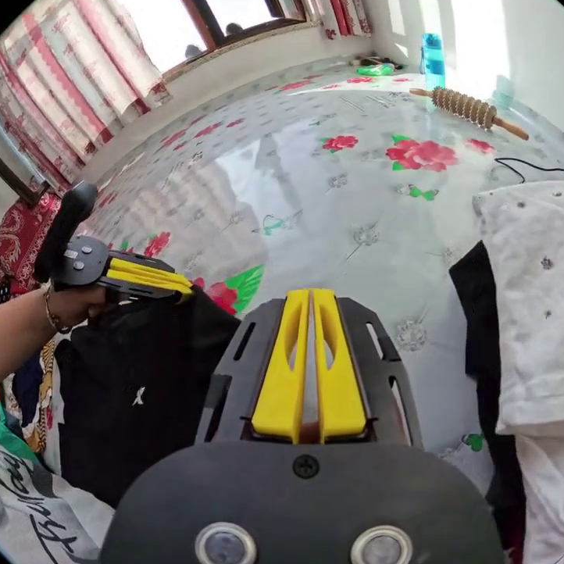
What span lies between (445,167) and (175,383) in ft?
1.999

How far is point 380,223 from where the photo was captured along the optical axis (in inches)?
12.04

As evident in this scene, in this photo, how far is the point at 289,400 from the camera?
63 millimetres

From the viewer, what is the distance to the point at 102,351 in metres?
0.377

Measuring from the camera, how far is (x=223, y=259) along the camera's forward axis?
14.87 inches

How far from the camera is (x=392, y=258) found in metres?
0.270

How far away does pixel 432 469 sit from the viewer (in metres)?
0.034

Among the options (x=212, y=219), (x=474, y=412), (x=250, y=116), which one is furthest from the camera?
(x=250, y=116)

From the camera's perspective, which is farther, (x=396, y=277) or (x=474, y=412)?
(x=396, y=277)

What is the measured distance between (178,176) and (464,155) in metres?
0.867

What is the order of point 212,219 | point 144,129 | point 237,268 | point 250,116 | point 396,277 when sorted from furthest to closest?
1. point 144,129
2. point 250,116
3. point 212,219
4. point 237,268
5. point 396,277

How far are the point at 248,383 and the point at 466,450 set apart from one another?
0.803 feet

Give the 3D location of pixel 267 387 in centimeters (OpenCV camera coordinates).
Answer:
(-0.5, 3.5, 6.7)

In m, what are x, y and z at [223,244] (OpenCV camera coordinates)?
(-0.110, -0.070, 0.400)

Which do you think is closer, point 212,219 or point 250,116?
point 212,219

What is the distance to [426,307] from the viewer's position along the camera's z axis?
0.223 metres

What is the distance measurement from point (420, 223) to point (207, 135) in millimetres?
1033

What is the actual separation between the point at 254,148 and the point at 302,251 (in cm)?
47.4

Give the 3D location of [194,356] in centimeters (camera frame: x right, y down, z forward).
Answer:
(-12.5, 10.2, 28.3)

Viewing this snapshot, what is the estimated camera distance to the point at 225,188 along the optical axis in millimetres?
517

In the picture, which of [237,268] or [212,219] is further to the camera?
[212,219]

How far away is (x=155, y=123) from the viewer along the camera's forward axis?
1.371 metres

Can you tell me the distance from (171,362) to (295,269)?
23.1 centimetres
